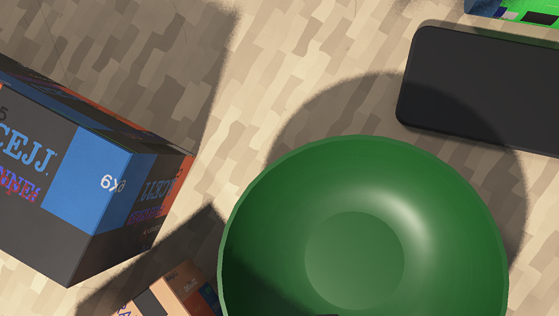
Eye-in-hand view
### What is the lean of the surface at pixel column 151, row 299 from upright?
90°

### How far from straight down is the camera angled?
7°

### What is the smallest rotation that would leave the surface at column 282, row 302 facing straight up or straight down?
34°

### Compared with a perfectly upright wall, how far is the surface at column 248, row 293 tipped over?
38°

